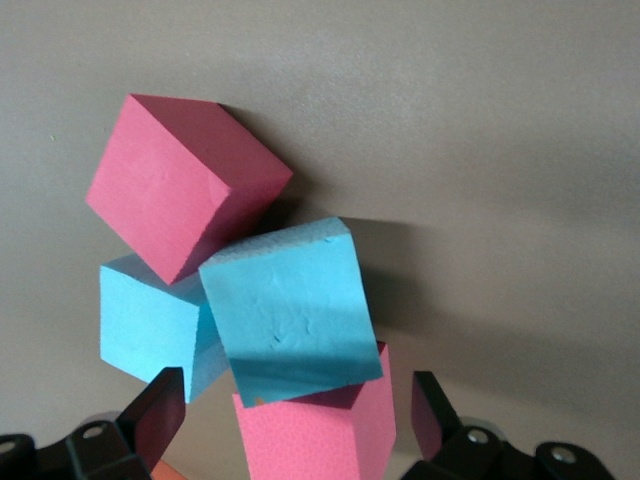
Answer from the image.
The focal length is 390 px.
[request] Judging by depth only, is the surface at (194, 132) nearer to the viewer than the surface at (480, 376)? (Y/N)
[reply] Y
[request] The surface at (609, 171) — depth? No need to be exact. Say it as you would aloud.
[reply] Fifteen centimetres
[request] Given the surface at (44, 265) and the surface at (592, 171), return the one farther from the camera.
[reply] The surface at (44, 265)
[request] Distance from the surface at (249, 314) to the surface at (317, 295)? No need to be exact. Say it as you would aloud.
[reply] Three centimetres
